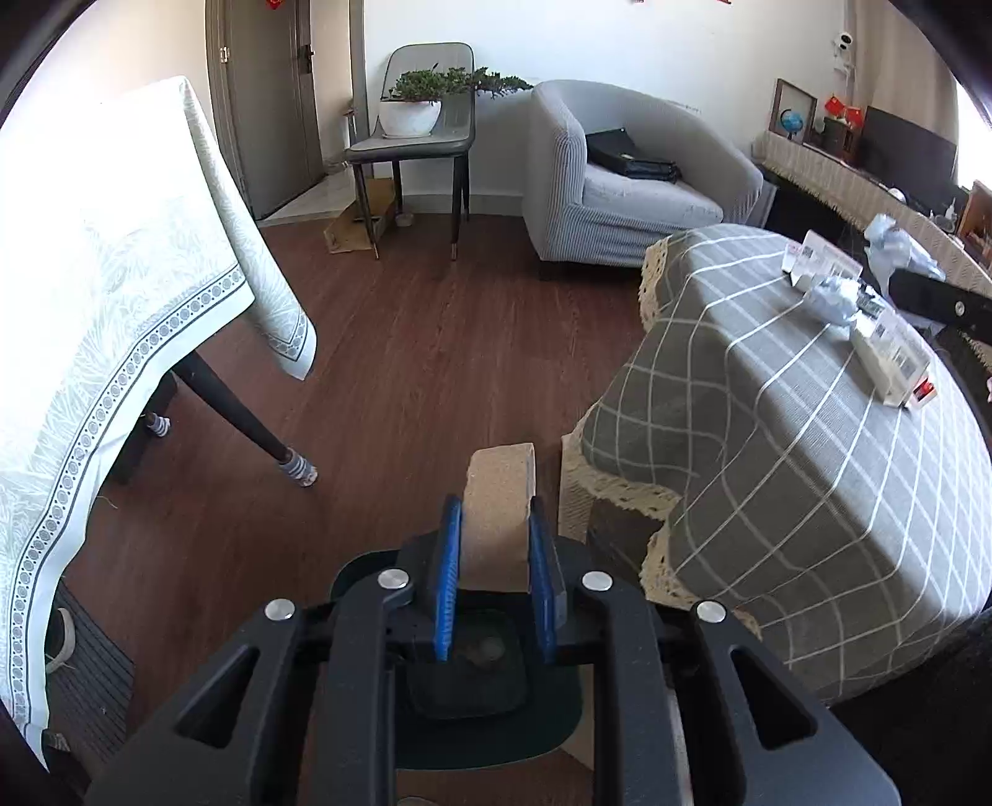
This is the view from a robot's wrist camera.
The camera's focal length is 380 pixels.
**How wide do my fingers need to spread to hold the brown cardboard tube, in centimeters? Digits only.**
2.0

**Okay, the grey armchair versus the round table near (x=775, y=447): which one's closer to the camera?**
round table

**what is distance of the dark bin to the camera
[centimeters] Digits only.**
47.9

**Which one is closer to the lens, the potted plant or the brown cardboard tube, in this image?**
brown cardboard tube

